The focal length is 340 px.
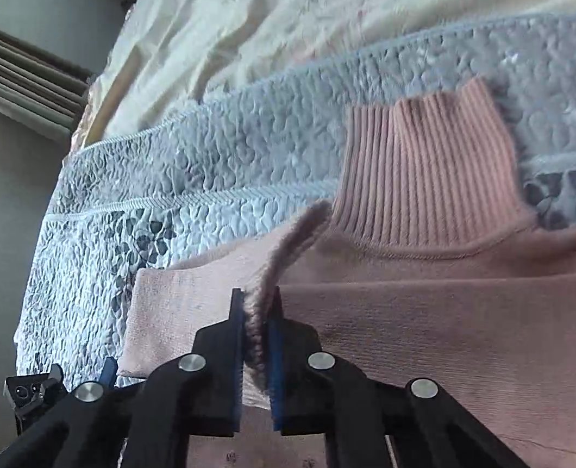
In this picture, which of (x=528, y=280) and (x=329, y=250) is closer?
(x=528, y=280)

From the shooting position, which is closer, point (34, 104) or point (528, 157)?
point (528, 157)

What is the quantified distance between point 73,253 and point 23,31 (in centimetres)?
109.7

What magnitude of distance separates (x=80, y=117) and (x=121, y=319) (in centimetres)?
111.2

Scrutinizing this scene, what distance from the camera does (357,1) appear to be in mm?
356

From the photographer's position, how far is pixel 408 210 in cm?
27.7

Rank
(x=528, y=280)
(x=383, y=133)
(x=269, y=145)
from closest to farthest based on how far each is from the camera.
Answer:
1. (x=528, y=280)
2. (x=383, y=133)
3. (x=269, y=145)

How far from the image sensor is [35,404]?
21.5 centimetres

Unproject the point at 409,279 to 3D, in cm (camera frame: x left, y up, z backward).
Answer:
(-9.9, -3.7, -25.8)

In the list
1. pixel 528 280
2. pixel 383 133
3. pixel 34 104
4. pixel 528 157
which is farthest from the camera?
pixel 34 104

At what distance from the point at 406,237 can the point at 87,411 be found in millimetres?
261

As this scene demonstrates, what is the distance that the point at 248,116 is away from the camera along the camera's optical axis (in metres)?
0.400

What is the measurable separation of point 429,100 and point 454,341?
213 millimetres

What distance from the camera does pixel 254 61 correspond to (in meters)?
0.417

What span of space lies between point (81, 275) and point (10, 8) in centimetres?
127.4

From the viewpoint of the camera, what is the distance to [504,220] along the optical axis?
213 millimetres

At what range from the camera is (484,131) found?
0.802 feet

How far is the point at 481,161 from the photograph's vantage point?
0.243 metres

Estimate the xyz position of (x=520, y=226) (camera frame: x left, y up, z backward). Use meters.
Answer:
(-0.170, 0.002, -0.200)

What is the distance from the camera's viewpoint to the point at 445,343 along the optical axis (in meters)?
0.184

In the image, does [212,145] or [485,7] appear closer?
[485,7]

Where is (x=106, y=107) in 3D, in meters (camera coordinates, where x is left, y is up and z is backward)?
(0.422, 0.294, -0.657)

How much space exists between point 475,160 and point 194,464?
1.329 ft
